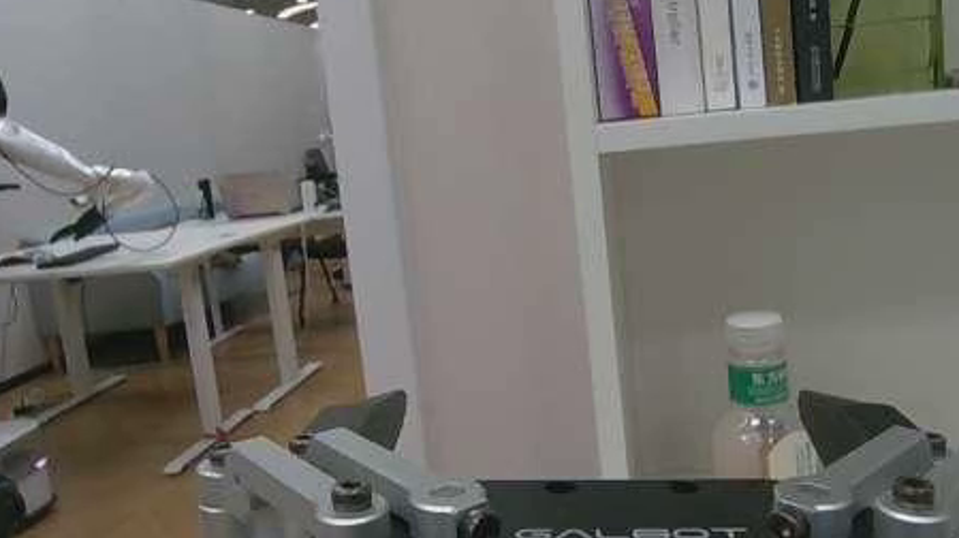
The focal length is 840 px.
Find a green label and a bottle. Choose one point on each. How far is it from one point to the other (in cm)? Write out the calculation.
Green label: at (755, 385), depth: about 56.6 cm
Bottle: at (759, 442), depth: about 56.2 cm
Offset in the image plane: about 3.8 cm
Depth offset = 56.6 - 56.2 = 0.4 cm
Distance = sqrt(offset in the image plane^2 + depth offset^2) = sqrt(3.8^2 + 0.4^2) = 3.8 cm
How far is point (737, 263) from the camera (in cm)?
78.0
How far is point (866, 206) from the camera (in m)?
0.76
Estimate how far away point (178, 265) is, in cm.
289.3
